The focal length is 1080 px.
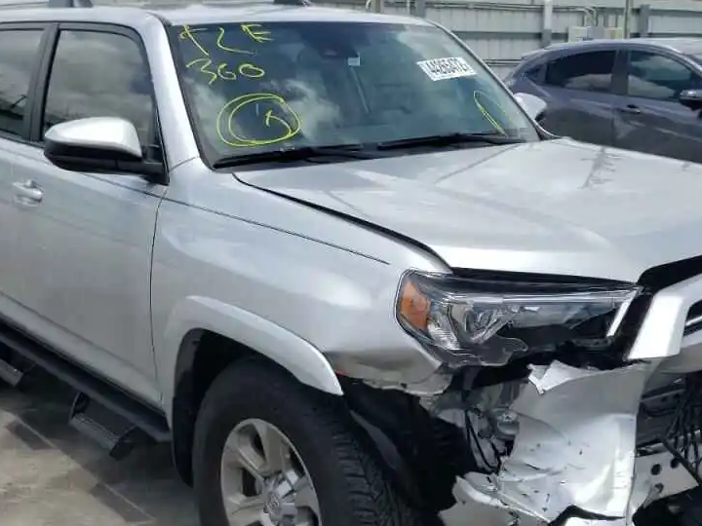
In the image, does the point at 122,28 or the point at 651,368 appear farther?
the point at 122,28

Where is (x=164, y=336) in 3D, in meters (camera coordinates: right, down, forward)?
(-0.59, 0.23, 3.44)

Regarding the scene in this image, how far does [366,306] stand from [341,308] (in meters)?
0.07

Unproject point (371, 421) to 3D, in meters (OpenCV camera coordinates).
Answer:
(0.05, 0.41, 2.78)

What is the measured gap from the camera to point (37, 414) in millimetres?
5314

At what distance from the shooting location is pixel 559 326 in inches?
104

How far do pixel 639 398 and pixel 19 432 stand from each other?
10.9ft

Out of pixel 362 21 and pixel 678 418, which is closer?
pixel 678 418

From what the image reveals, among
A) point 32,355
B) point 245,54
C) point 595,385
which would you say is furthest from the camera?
point 32,355

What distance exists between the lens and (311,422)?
2863 millimetres

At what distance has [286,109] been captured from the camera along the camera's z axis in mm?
3768

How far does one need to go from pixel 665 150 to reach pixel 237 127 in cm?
649

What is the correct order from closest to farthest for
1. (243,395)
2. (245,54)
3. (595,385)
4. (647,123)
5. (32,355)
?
(595,385) → (243,395) → (245,54) → (32,355) → (647,123)

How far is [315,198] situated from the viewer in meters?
3.11

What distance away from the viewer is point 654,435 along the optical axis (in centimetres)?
283

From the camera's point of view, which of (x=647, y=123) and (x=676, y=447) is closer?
(x=676, y=447)

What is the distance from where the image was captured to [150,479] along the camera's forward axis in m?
4.49

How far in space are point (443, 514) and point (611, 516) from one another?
1.46 ft

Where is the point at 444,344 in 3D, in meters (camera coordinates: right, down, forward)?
(0.23, 0.20, 2.62)

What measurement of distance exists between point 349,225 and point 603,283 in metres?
0.70

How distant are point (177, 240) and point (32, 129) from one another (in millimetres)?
1445

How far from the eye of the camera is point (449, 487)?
2717 mm

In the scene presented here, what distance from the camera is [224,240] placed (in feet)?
10.5
